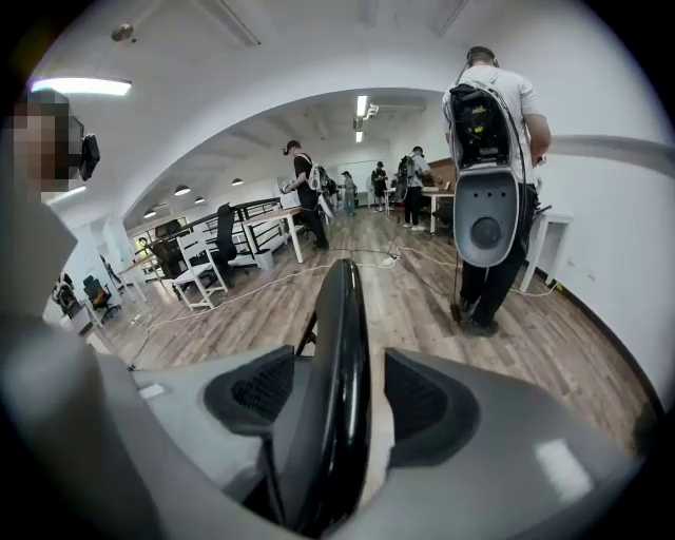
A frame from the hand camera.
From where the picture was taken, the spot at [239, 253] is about 268 cm away.
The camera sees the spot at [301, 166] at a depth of 202 cm.
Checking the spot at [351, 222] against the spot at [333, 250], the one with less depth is the spot at [333, 250].
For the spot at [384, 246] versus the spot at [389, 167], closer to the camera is the spot at [384, 246].
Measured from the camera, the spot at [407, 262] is 192 cm away.
